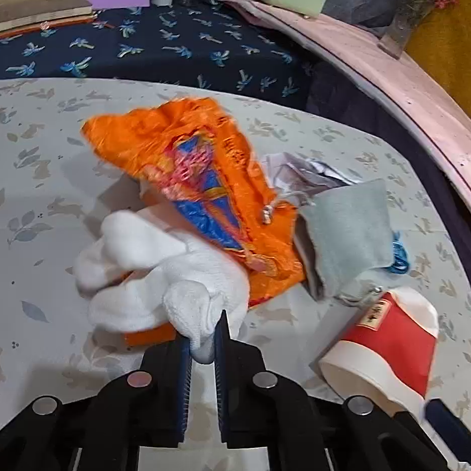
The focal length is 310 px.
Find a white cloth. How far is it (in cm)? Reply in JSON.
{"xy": [182, 269], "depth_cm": 13.4}
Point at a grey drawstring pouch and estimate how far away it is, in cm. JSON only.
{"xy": [342, 237], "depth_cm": 21.4}
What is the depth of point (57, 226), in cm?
19.8
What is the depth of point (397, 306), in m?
0.177
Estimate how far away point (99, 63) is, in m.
0.394
